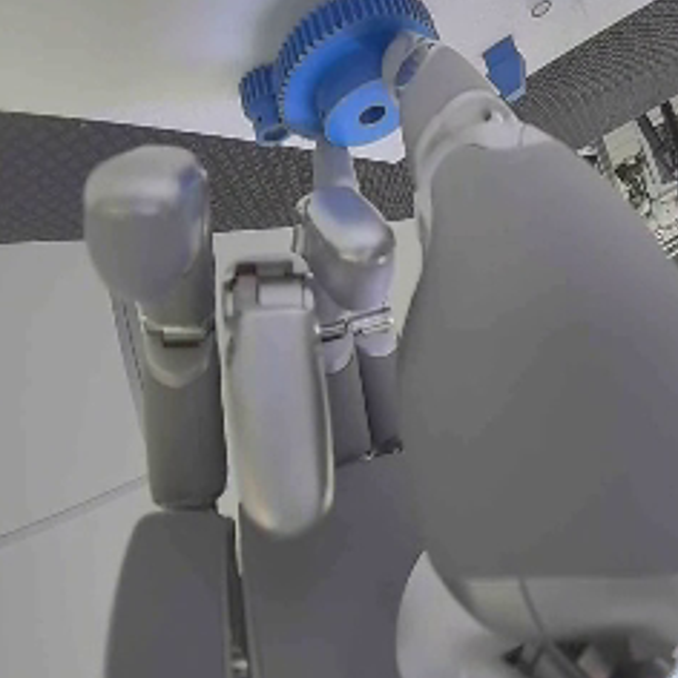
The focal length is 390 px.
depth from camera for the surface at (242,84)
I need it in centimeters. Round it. Looks like 15 cm.
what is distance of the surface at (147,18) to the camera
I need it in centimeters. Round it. 10 cm or so.
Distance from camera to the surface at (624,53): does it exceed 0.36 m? No.
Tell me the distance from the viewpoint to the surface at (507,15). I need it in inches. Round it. The depth is 6 in.
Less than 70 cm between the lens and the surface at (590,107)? Yes.
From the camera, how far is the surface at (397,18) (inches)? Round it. Around 4 in.
